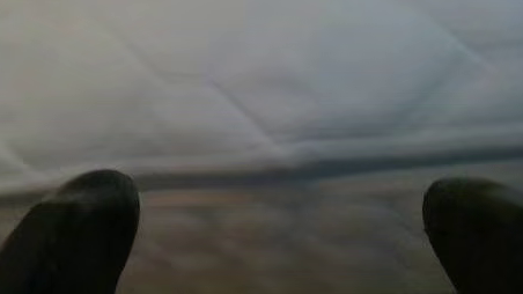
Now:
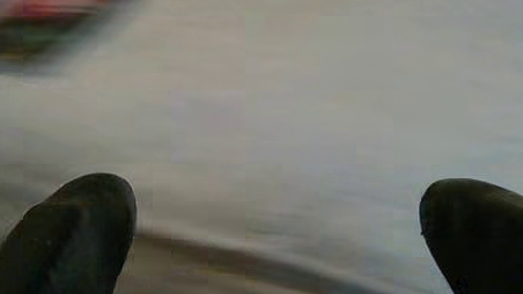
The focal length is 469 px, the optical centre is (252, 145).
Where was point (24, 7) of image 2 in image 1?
out of view
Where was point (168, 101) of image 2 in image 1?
out of view
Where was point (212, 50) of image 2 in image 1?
out of view
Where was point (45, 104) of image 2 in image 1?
out of view
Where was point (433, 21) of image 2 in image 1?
out of view
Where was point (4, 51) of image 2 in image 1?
out of view
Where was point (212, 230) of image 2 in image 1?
[72, 157]
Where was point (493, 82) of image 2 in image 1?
out of view
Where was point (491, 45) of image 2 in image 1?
out of view
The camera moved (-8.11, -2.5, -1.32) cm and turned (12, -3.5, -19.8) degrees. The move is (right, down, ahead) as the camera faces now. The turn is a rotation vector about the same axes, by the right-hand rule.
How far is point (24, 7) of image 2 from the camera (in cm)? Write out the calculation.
In image 1: out of view, so can't triangulate
Estimated depth: about 54.1 cm
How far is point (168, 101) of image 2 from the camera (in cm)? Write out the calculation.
In image 1: out of view, so can't triangulate
Estimated depth: about 39.4 cm
